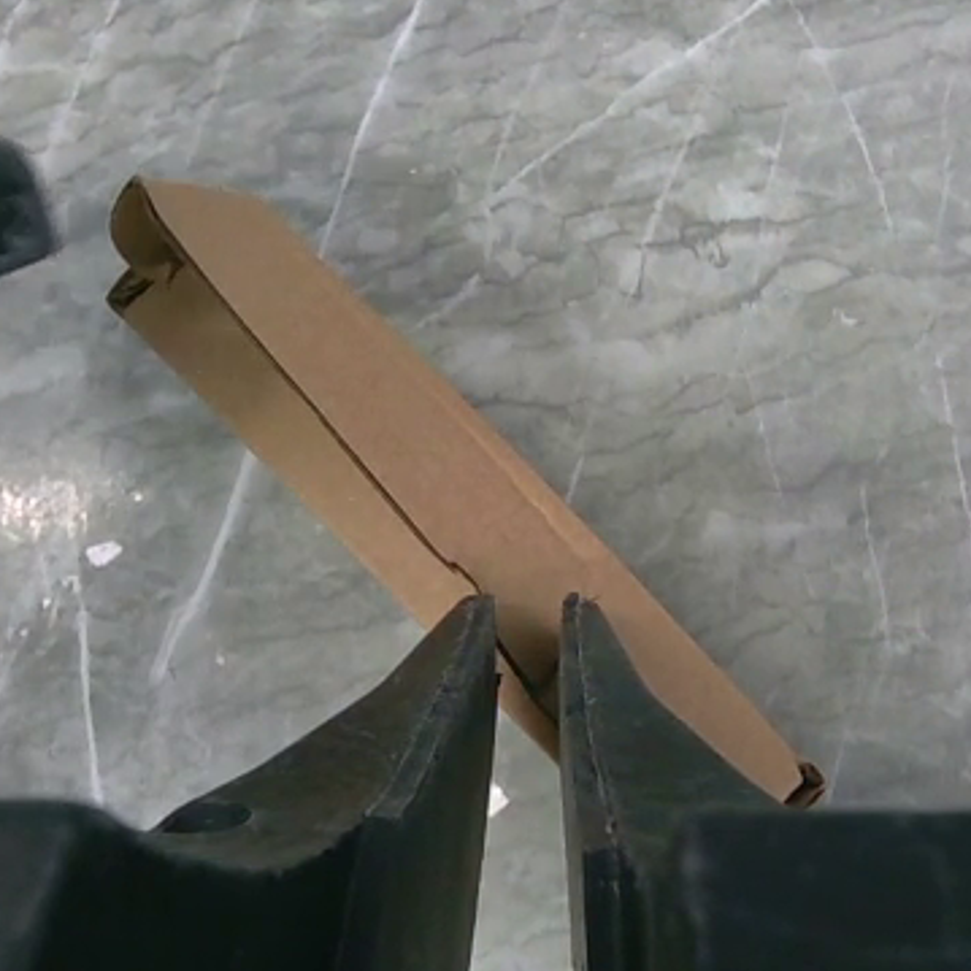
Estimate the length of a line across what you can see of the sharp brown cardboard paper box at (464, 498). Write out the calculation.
True span ≈ 2.7 cm
Endpoints: (382, 579), (512, 452)
Span in pixels = sqrt((512 - 382)^2 + (579 - 452)^2) = 182 px
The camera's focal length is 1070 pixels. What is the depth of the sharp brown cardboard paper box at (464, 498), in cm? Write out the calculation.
Depth = focal length * true span / span in pixels = 1070 * 2.7 / 182 = 15.9 cm
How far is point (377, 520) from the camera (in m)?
0.157
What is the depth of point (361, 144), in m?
0.259
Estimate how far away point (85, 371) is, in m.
0.255
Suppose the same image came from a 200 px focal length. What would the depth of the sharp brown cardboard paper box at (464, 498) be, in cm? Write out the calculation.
Depth = focal length * true span / span in pixels = 200 * 2.7 / 182 = 3.0 cm
